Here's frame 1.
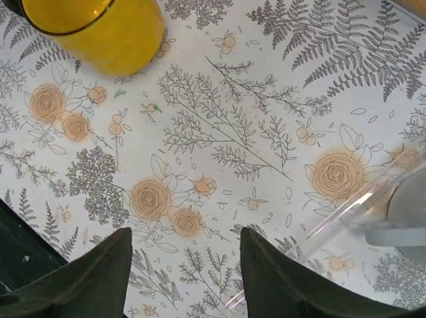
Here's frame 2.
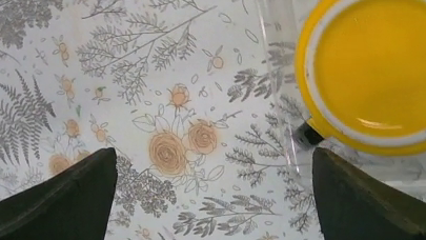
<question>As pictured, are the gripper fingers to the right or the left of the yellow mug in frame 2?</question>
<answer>left</answer>
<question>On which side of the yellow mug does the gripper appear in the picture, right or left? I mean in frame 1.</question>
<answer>right</answer>
